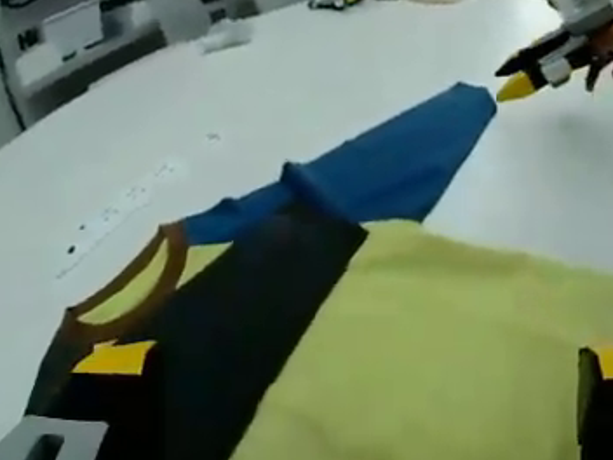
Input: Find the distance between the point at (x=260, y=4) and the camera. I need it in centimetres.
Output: 118.7 centimetres
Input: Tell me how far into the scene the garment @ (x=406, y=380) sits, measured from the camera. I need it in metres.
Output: 0.198 metres
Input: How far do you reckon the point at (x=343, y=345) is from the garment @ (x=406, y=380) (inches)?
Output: 1.7 inches
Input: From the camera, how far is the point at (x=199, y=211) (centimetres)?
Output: 34.7 centimetres
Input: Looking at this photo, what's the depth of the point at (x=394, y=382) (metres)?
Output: 0.199 metres
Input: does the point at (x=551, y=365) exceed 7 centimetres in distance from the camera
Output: yes
